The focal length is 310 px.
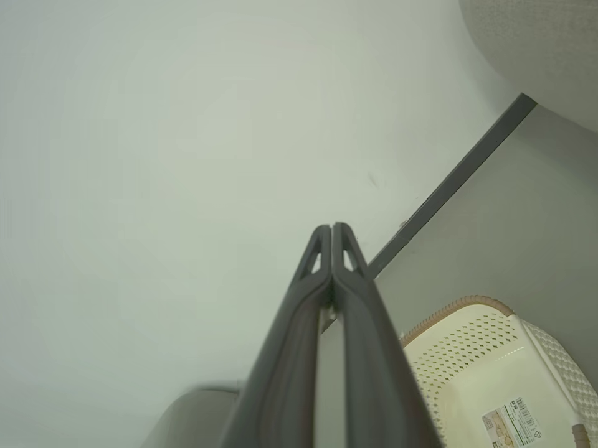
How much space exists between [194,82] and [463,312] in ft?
1.693

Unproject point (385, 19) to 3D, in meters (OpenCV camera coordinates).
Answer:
(0.126, -0.298, 0.438)

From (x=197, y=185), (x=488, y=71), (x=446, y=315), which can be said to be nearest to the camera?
(x=446, y=315)

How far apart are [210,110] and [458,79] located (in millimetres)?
416

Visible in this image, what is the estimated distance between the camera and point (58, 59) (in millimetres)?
453

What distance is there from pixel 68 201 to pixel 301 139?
47.2cm

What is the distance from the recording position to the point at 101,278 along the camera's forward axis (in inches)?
31.19

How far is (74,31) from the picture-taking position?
0.430m

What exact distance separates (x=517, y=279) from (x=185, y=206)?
62.3 centimetres

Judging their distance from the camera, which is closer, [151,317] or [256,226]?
[256,226]

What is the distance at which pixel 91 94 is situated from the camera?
491mm

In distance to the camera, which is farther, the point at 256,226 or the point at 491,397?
the point at 256,226

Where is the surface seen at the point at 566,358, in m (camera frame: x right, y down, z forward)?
(0.313, 0.157, 0.336)

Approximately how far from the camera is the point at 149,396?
124.2 centimetres

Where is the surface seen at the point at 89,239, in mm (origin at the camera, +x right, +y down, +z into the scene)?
(-454, 33, 694)

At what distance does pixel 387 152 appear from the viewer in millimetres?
586

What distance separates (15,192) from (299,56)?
0.587 m

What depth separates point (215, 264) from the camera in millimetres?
781

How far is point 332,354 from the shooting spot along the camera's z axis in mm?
824

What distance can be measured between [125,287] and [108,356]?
418 mm

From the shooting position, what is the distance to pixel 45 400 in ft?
3.902

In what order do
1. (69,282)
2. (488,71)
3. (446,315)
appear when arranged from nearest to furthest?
(446,315) < (488,71) < (69,282)
